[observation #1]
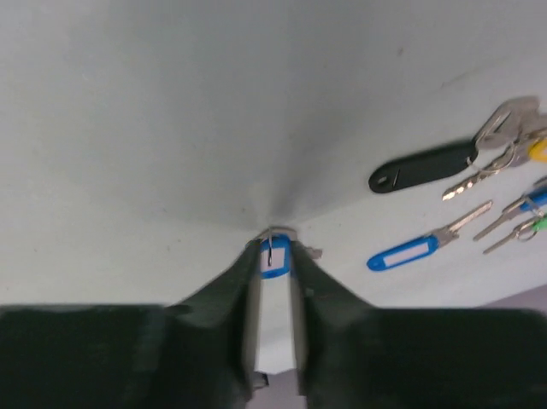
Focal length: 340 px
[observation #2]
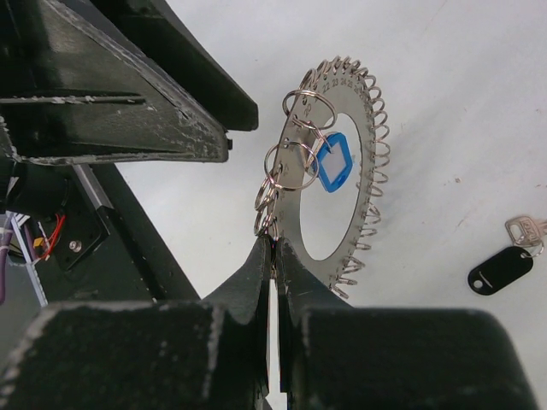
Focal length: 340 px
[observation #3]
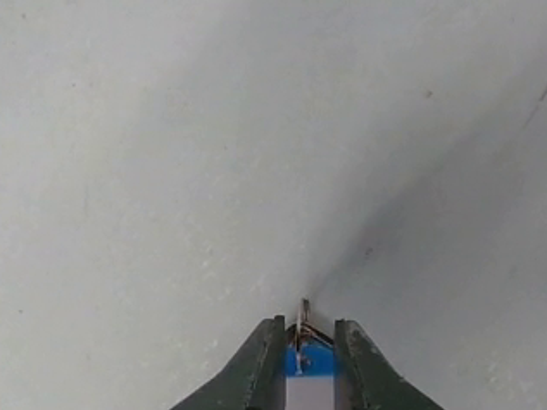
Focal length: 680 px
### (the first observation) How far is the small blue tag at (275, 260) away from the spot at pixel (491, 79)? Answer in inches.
4.8 in

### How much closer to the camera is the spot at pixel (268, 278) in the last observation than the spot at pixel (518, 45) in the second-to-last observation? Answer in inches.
5.1 in

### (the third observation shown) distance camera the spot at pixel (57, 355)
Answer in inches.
6.8 in

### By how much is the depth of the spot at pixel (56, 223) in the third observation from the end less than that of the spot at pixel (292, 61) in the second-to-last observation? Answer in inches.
9.9 in

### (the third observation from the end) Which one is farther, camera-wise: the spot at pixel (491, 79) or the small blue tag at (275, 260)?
the small blue tag at (275, 260)

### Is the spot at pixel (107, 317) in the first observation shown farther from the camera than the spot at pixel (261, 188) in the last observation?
no

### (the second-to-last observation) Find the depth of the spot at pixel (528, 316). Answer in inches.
9.4 in

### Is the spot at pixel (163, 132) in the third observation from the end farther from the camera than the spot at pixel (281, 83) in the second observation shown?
no

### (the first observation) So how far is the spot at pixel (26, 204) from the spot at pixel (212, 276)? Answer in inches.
3.9 in

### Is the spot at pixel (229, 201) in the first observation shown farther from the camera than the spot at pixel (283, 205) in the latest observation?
no

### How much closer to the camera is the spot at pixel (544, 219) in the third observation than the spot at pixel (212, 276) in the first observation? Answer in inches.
1.2 in

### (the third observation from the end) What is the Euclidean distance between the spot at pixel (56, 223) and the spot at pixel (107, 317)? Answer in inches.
4.2 in

